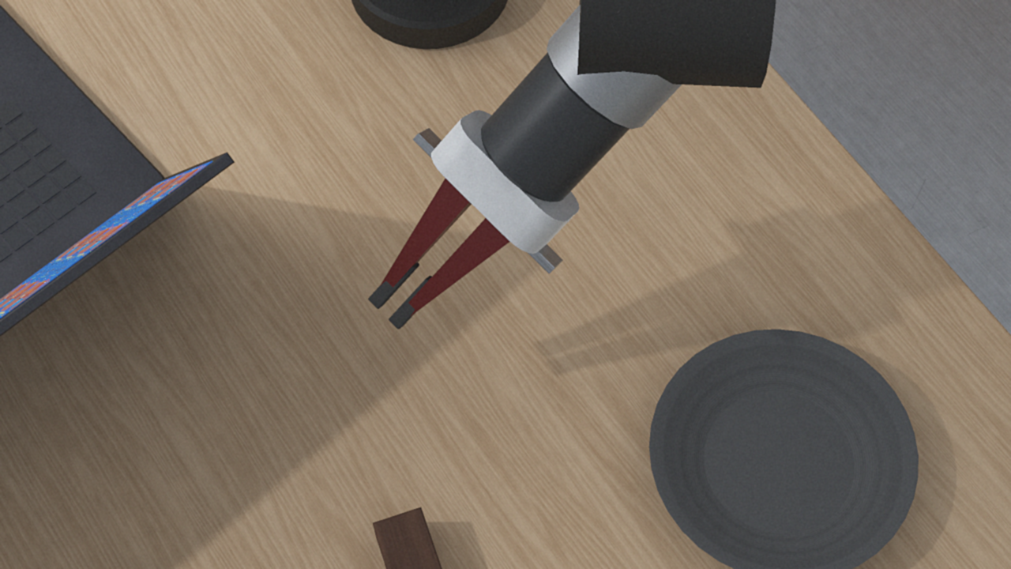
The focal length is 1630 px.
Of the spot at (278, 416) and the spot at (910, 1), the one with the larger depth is the spot at (910, 1).
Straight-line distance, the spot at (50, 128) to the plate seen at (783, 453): 60.0 centimetres.
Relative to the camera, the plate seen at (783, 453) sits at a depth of 113.7 centimetres.
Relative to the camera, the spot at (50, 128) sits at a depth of 124.7 centimetres.
